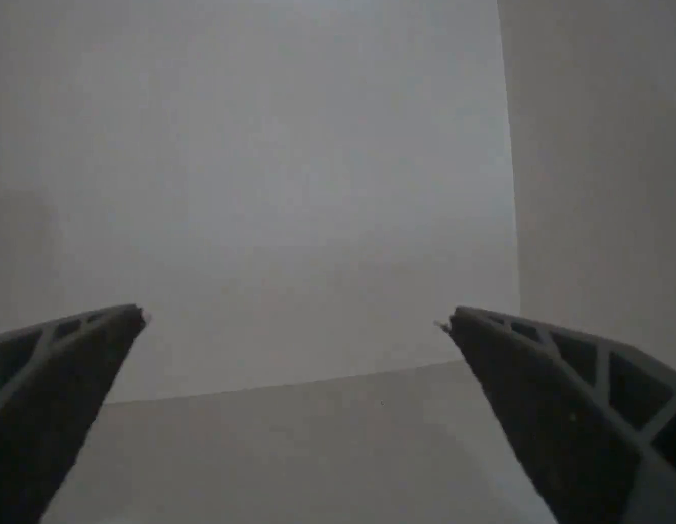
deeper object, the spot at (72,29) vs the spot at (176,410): spot at (176,410)
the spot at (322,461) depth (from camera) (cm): 49
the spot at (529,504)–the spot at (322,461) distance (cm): 19
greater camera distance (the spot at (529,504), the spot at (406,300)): spot at (406,300)
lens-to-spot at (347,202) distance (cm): 52
